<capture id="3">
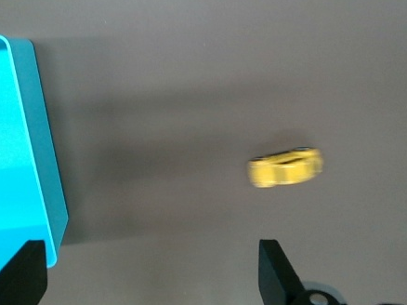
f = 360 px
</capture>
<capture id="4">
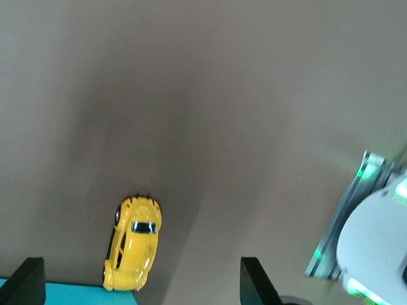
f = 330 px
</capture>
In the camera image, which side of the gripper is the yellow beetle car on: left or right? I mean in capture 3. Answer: right
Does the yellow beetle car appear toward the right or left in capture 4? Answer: left
